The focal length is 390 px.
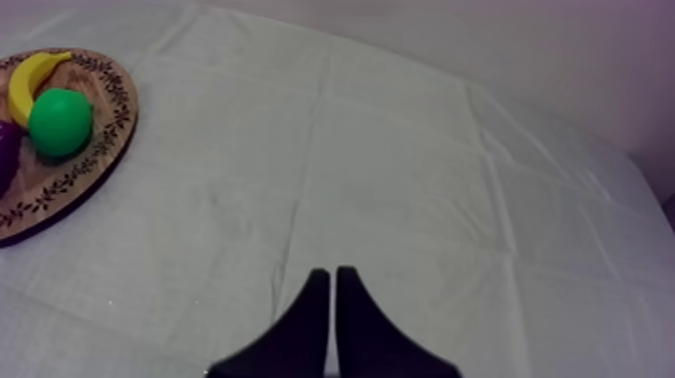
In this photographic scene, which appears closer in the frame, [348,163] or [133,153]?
[133,153]

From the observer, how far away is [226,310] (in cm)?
25.9

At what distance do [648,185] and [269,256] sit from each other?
0.77m

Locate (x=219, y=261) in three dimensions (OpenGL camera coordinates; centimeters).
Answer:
(-9.9, -5.4, -28.4)

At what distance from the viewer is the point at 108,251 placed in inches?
10.26

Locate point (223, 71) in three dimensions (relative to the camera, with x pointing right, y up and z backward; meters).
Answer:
(-0.159, 0.151, -0.463)

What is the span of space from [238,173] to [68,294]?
0.19m

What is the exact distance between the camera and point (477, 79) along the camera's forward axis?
0.62m

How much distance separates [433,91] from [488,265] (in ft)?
1.00

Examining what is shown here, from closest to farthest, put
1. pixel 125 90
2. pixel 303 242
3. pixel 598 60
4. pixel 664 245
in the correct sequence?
pixel 303 242 < pixel 125 90 < pixel 664 245 < pixel 598 60

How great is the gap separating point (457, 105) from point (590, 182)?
0.807 ft

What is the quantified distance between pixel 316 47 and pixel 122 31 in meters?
0.30

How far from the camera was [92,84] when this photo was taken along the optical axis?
1.214 feet

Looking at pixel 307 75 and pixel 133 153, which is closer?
pixel 133 153

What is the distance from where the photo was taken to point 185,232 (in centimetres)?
29.4

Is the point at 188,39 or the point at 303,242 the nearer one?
the point at 303,242

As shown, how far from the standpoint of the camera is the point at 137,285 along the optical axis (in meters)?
0.25

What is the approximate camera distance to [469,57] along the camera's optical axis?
0.60m

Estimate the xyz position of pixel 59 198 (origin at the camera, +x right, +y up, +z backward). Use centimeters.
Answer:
(-24.7, -0.7, -26.8)

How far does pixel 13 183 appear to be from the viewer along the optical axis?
0.26 m

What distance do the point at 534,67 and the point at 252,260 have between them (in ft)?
1.84

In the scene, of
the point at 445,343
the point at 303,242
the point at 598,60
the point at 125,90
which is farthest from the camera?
the point at 598,60

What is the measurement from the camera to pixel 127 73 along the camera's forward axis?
391 mm
